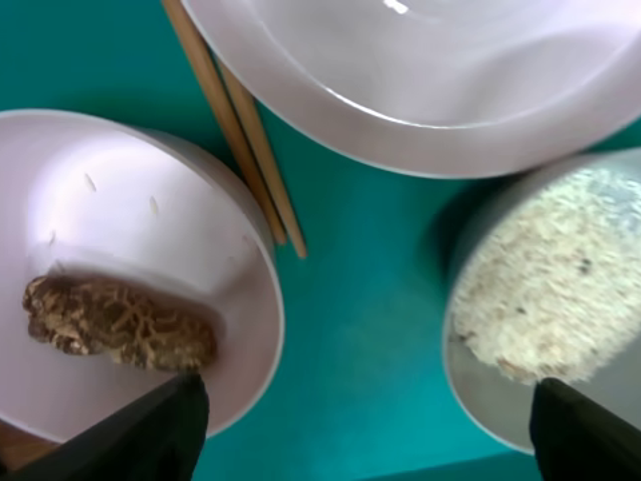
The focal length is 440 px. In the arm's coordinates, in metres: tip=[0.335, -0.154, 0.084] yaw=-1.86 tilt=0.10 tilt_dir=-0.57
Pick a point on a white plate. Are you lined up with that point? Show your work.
White plate: at (442, 87)
Where the gripper would land: (364, 246)
Error right in the image ≈ 0.027 m
Error up in the image ≈ 0.062 m
Image right, in the arm's axes = (cos(yaw), sin(yaw)) = (cos(-1.86), sin(-1.86)) = (-0.285, -0.958)
Image up, in the arm's axes = (-sin(yaw), cos(yaw)) = (0.958, -0.285)
Move = error right × image right + error up × image up = 0.027 × (-0.285, -0.958) + 0.062 × (0.958, -0.285) = (0.052, -0.044) m
Goal = tip + move = (0.335, -0.154) + (0.052, -0.044) = (0.387, -0.198) m
Length of the move = √(0.052² + (-0.044)²) = 0.068 m
Lined up (within 0.02 m)? 0.068 ≥ 0.02, so no
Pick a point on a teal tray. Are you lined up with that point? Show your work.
Teal tray: at (357, 418)
Where the gripper would land: (364, 246)
Error right in the image ≈ -0.004 m
Error up in the image ≈ -0.093 m
Image right, in the arm's axes = (cos(yaw), sin(yaw)) = (cos(-1.86), sin(-1.86)) = (-0.285, -0.958)
Image up, in the arm's axes = (-sin(yaw), cos(yaw)) = (0.958, -0.285)
Move = error right × image right + error up × image up = -0.004 × (-0.285, -0.958) + (-0.093) × (0.958, -0.285) = (-0.088, 0.030) m
Goal = tip + move = (0.335, -0.154) + (-0.088, 0.030) = (0.247, -0.124) m
Length of the move = √((-0.088)² + 0.030²) = 0.093 m
Lined up (within 0.02 m)? 0.093 ≥ 0.02, so no
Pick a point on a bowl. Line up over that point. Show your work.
Bowl: at (80, 193)
Where the gripper would land: (364, 246)
Error right in the image ≈ -0.107 m
Error up in the image ≈ 0.024 m
Image right, in the arm's axes = (cos(yaw), sin(yaw)) = (cos(-1.86), sin(-1.86)) = (-0.285, -0.958)
Image up, in the arm's axes = (-sin(yaw), cos(yaw)) = (0.958, -0.285)
Move = error right × image right + error up × image up = -0.107 × (-0.285, -0.958) + 0.024 × (0.958, -0.285) = (0.053, 0.096) m
Goal = tip + move = (0.335, -0.154) + (0.053, 0.096) = (0.388, -0.058) m
Length of the move = √(0.053² + 0.096²) = 0.110 m
Already lined up (within 0.02 m)? 0.110 ≥ 0.02, so no
